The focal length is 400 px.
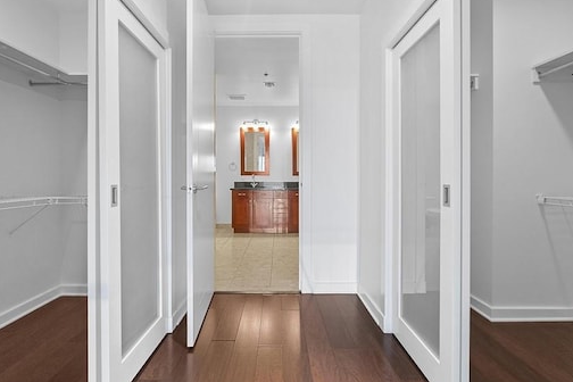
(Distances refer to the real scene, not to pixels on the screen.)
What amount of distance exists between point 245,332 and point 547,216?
86.5 inches

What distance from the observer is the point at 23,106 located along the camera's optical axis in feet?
8.08

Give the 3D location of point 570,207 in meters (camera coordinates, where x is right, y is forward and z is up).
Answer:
(1.90, 2.70, -0.11)

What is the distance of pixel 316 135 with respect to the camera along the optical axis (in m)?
3.41

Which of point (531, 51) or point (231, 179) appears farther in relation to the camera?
point (231, 179)

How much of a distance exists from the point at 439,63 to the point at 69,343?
2.49 meters

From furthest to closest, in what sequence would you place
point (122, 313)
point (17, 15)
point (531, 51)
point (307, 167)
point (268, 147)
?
point (268, 147) > point (307, 167) > point (531, 51) > point (17, 15) > point (122, 313)

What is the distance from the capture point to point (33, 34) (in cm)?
230

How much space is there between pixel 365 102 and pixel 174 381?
7.72 ft

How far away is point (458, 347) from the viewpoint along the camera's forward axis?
169cm

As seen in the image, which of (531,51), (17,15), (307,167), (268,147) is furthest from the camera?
(268,147)

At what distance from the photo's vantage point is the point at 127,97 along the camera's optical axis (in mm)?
1923

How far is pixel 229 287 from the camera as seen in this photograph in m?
3.67

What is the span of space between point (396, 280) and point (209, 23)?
2.23m

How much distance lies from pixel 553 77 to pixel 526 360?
1.80 m

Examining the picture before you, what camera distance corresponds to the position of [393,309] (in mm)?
2540

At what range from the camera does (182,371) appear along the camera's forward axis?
80.5 inches

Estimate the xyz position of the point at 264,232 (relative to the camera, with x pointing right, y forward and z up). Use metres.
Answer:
(-0.41, 7.42, -0.77)

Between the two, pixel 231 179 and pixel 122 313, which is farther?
pixel 231 179

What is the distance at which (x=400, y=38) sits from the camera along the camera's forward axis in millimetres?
2363

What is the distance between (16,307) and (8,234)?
1.51 ft

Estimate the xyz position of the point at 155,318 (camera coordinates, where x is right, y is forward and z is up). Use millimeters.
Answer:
(-776, 2359, -753)

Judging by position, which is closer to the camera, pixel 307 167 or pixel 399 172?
pixel 399 172
